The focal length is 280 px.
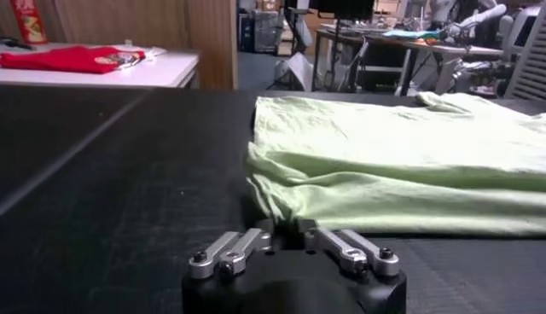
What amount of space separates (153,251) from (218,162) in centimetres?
13.6

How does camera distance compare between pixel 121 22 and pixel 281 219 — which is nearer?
pixel 281 219

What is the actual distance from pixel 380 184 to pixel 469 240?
0.078m

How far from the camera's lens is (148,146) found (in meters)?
0.345

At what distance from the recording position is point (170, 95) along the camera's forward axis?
0.521 metres

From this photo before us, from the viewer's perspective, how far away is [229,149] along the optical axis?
1.144ft

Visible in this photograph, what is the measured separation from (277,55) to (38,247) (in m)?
6.036

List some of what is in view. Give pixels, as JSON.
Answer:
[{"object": "shirt", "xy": [384, 161]}]

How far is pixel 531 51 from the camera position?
1273 mm

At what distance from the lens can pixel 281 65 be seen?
3.783m

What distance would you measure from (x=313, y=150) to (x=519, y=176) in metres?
0.198

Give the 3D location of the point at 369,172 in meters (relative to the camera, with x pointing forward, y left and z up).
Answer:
(0.268, -0.092, -0.014)

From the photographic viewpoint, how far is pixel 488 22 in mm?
2250

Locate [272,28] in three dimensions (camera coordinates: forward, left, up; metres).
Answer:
(5.716, 0.019, 2.641)

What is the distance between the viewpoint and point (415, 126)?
44.0 centimetres

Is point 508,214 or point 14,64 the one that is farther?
point 14,64

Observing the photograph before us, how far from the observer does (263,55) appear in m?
5.692

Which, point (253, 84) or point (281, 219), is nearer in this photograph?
point (281, 219)
